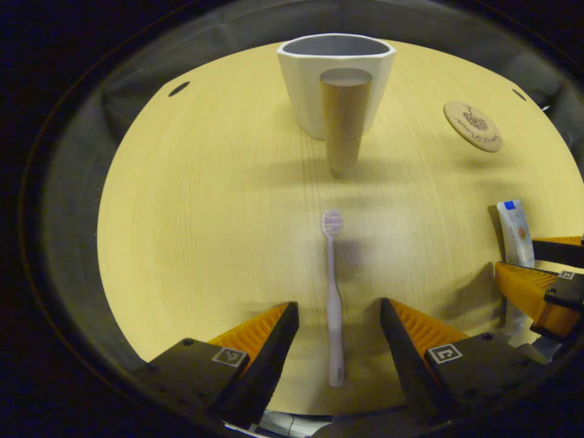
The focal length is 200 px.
Of the spot at (166, 238) and the spot at (480, 278), the more distant from the viewpoint is the spot at (166, 238).
Of the spot at (418, 255) and the spot at (197, 149), the one nearer the lens is the spot at (418, 255).
The scene depth at the spot at (375, 272) is 5.3 inches.
From where the picture was taken, the spot at (277, 328) is about 4.1 inches away.
In camera coordinates, the spot at (275, 322) has a depth of 4.4 inches.
